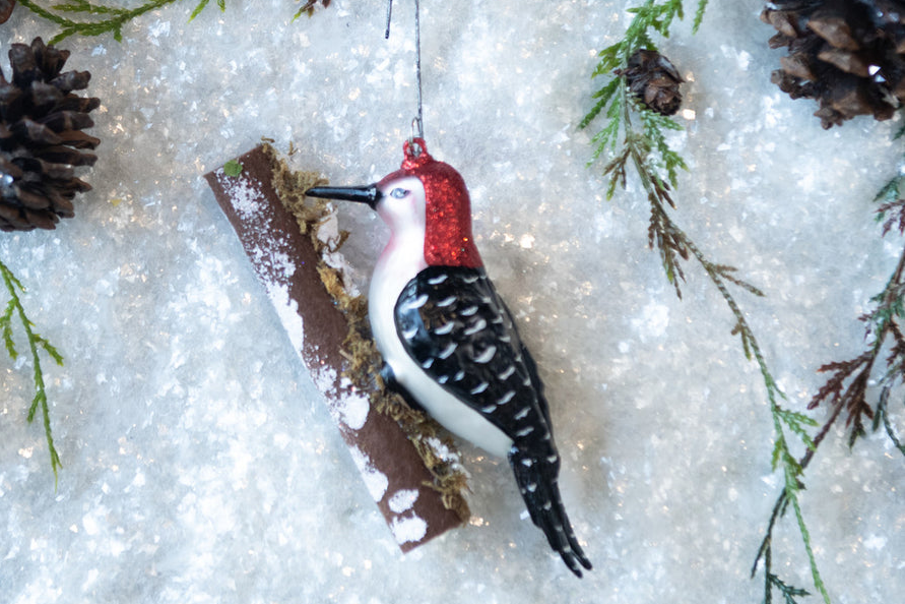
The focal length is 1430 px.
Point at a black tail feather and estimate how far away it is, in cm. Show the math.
Location: (547, 505)
Edge pixels: (516, 445), (581, 577)
Apparent size = √((581 − 516)² + (577 − 445)²) = 147 px
Actual size ≈ 3.6 cm
Depth = focal length × actual size / apparent size = 1430 × 3.6 / 147 = 35.0 cm
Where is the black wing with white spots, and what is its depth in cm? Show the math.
Location: (490, 381)
Edge pixels: (427, 266), (588, 568)
Apparent size = √((588 − 427)² + (568 − 266)²) = 342 px
Actual size ≈ 8.3 cm
Depth = focal length × actual size / apparent size = 1430 × 8.3 / 342 = 34.7 cm
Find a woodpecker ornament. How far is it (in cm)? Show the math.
Location: (459, 335)
Edge pixels: (385, 176), (576, 574)
Apparent size = √((576 − 385)² + (574 − 176)²) = 441 px
Actual size ≈ 10.8 cm
Depth = focal length × actual size / apparent size = 1430 × 10.8 / 441 = 35.0 cm
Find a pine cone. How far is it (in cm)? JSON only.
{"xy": [10, 139], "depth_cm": 35.7}
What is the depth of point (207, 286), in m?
0.386
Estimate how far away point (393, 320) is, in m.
0.352
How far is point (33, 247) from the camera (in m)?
0.387
